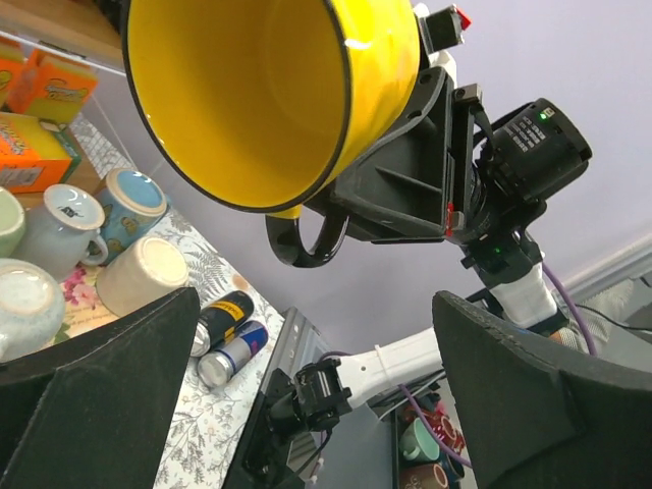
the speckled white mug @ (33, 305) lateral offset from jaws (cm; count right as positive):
-26
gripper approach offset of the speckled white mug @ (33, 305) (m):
0.10
